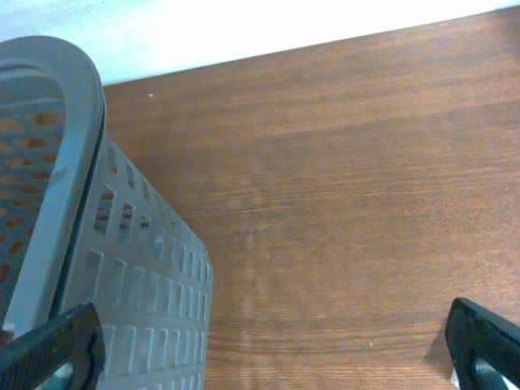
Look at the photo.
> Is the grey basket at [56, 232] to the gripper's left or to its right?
left
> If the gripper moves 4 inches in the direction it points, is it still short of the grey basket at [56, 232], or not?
no
